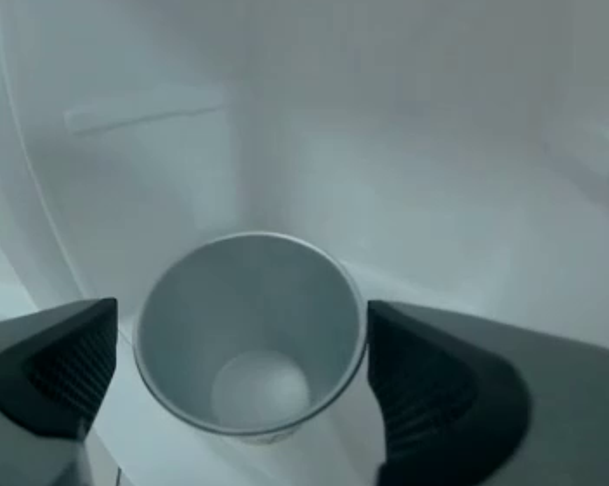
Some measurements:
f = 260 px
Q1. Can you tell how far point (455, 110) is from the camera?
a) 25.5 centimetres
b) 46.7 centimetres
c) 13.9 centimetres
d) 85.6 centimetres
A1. c

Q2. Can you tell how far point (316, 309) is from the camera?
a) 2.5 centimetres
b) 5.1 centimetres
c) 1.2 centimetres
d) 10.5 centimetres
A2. d

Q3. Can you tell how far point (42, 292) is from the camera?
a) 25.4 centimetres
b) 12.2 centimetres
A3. b

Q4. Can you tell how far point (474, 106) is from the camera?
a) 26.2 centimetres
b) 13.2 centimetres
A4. b

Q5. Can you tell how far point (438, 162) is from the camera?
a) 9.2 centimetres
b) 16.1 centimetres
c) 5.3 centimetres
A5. b

